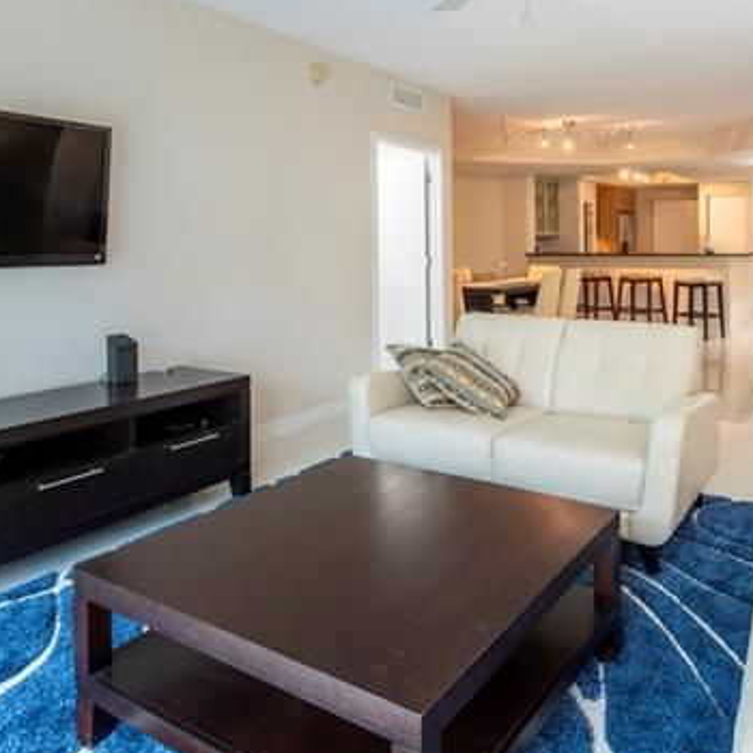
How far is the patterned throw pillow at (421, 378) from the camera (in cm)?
339.6
